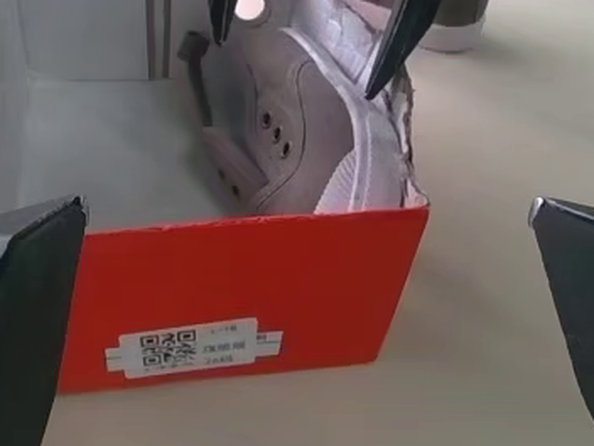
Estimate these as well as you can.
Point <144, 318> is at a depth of 219 millimetres.
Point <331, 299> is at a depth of 230 millimetres.
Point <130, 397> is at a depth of 249 millimetres.
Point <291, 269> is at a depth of 214 millimetres.
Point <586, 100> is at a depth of 414 millimetres.
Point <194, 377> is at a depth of 250 millimetres.
